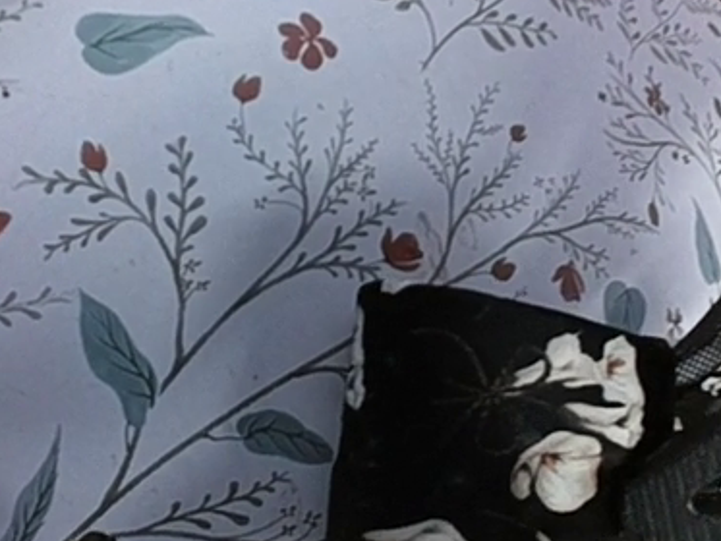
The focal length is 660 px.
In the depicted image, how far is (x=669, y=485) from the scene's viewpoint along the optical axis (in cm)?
11.0

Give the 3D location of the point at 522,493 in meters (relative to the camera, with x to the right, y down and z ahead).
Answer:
(0.027, 0.038, 0.105)

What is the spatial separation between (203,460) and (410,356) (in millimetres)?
51

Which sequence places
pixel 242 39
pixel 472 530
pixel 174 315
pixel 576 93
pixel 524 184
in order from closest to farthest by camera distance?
pixel 472 530 < pixel 174 315 < pixel 242 39 < pixel 524 184 < pixel 576 93

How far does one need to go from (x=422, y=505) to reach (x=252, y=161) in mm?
87

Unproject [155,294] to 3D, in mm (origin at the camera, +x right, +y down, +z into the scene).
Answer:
(-43, 5, 135)

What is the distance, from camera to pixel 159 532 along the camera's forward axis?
12.3 cm

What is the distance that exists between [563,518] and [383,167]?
9.8cm

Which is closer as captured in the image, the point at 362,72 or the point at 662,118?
the point at 362,72

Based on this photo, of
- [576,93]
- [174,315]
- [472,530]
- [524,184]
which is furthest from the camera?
[576,93]

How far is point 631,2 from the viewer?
0.792 feet

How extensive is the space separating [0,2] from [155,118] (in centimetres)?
4.5

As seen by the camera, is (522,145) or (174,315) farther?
(522,145)

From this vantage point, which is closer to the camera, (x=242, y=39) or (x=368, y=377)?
(x=368, y=377)

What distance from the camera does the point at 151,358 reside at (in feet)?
0.431

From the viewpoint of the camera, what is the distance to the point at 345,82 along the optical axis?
0.169 meters

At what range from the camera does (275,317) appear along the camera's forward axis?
0.477 feet

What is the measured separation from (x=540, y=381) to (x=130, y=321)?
3.22 inches

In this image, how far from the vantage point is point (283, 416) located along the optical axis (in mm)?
141

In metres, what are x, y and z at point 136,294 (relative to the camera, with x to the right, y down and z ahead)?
(-0.047, 0.005, 0.133)

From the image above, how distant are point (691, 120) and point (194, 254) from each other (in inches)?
8.00

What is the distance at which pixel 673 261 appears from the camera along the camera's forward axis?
0.210 meters

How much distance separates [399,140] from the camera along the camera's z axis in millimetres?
172
